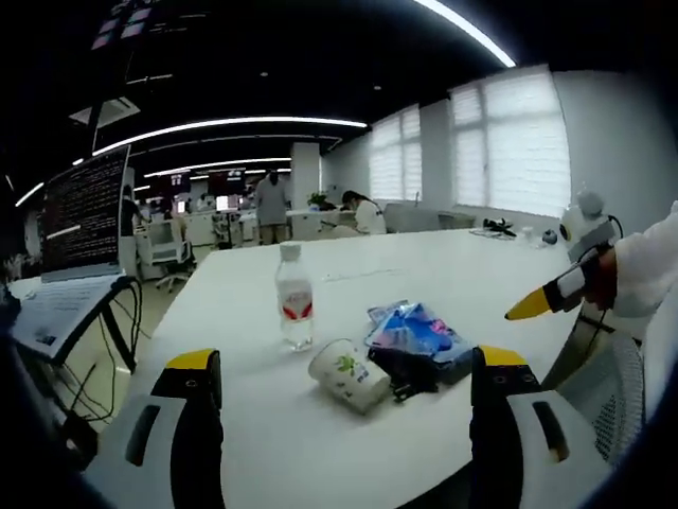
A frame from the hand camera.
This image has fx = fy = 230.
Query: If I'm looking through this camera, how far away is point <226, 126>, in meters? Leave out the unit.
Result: 4.12
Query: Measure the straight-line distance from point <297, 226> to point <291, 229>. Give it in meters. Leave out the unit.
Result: 0.10
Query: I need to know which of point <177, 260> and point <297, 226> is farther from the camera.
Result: point <297, 226>
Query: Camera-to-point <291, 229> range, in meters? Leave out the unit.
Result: 3.46
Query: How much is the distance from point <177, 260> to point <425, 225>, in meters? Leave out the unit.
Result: 2.99
